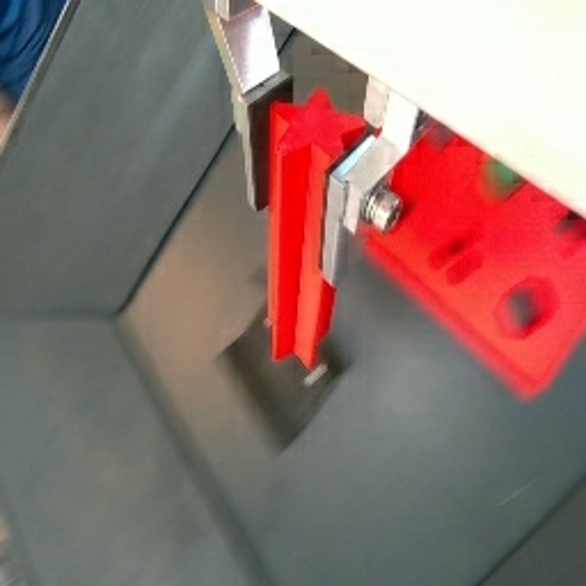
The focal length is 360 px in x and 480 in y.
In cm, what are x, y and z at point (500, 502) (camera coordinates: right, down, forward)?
(21.7, 15.9, 35.8)

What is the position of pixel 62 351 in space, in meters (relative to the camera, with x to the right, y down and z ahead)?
(-0.326, 0.064, 0.518)

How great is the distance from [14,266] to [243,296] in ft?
1.097

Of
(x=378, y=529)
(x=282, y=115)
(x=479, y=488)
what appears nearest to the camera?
(x=282, y=115)

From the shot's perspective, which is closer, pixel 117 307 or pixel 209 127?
pixel 209 127

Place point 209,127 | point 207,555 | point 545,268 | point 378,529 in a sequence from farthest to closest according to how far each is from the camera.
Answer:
point 209,127 > point 207,555 > point 378,529 > point 545,268

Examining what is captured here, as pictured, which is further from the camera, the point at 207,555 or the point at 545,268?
the point at 207,555

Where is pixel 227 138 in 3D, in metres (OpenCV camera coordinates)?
(-0.082, -0.163, 0.501)

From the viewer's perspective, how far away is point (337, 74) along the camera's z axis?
44.5cm

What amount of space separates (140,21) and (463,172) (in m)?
0.395

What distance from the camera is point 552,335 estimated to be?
30.7 centimetres

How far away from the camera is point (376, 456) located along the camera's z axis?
40.6 cm

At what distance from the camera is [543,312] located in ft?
1.062

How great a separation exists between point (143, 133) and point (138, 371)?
25.5 cm

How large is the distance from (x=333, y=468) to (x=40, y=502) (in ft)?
1.178

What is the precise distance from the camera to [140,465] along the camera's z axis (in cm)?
47.2

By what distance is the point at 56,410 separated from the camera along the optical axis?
48.1 cm

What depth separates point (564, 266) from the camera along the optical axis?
307 mm

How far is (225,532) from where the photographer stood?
456 millimetres

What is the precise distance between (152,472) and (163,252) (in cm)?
23.3

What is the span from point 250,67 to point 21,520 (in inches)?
19.66

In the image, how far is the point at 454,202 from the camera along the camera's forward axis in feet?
1.124

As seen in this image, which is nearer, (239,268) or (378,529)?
(378,529)
